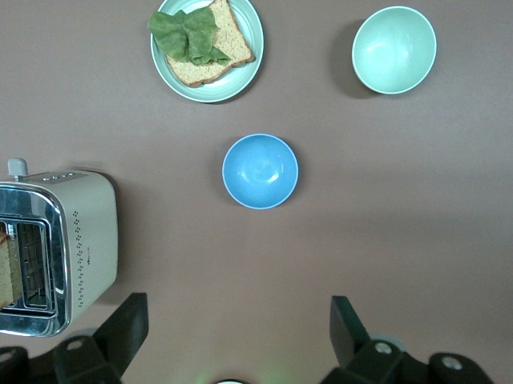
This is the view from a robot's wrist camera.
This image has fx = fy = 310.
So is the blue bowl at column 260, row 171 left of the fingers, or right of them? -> right
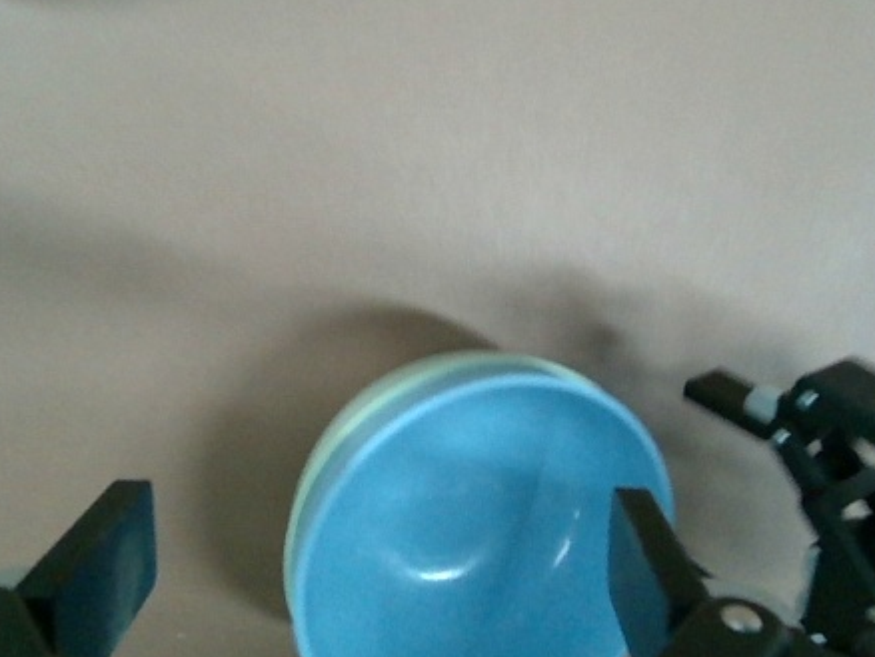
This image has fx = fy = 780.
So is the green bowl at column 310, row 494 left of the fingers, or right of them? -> left
